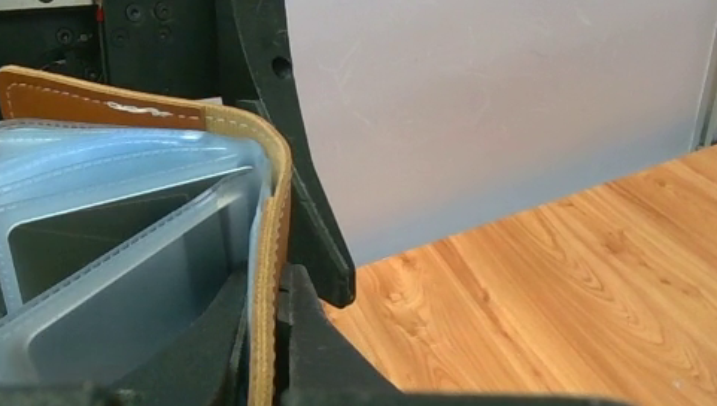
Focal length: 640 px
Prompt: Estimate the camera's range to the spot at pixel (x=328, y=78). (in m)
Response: 0.683 meters

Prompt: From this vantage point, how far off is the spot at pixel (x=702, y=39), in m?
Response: 0.851 meters

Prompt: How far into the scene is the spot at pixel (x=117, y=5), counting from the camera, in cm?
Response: 19.3 centimeters

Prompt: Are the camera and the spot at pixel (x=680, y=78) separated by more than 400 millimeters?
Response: Yes

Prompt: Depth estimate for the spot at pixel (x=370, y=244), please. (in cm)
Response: 82.6 centimeters

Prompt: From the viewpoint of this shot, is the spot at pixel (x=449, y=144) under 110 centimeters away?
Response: Yes

